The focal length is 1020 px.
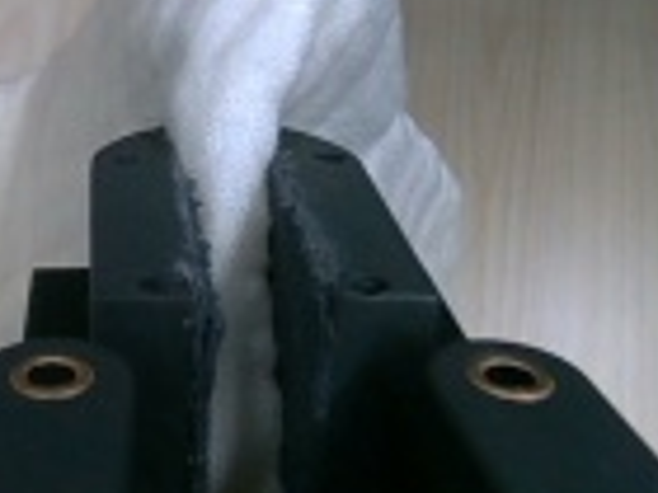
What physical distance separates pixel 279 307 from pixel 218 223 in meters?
0.012

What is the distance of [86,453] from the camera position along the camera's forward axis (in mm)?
64

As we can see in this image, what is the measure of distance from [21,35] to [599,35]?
0.692ft

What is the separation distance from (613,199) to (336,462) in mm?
298

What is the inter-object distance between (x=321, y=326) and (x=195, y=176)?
0.031m

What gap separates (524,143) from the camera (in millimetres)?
368

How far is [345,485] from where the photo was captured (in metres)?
0.083

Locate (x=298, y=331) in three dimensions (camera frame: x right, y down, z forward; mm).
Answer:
(-3, 7, 88)

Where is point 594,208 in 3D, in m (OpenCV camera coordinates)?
(0.086, -0.013, 0.362)

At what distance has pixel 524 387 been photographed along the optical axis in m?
0.076

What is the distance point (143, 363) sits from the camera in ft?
0.262

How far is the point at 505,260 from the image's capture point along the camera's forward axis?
0.348 metres

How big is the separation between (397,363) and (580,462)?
1.8cm

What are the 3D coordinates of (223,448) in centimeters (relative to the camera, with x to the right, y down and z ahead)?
(-1.0, 1.8, 9.5)

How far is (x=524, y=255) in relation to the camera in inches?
13.78

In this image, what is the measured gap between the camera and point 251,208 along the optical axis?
0.103 meters

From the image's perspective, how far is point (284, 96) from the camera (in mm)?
114

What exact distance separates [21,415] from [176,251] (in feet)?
0.078
